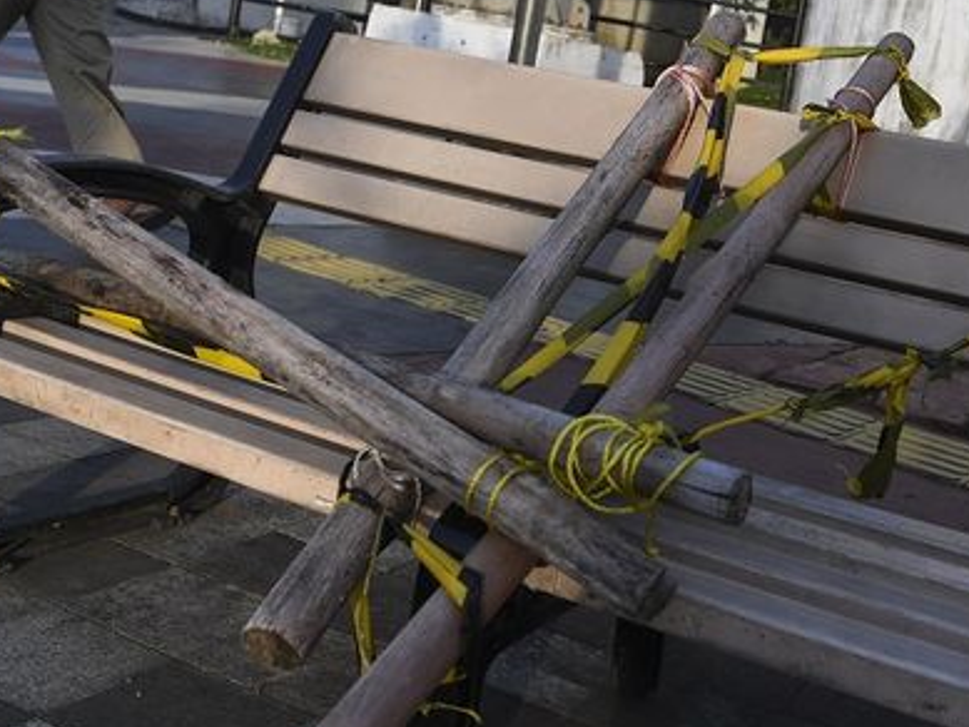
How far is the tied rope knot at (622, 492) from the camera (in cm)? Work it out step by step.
Edges: (573, 418), (657, 552)
Actual size ≈ 17.4 cm
Apparent size = √((657 − 573)² + (552 − 418)²) = 158 px
Focal length ≈ 1490 px
Distance = focal length × actual size ÷ apparent size = 1490 × 17.4 ÷ 158 = 164.1 cm
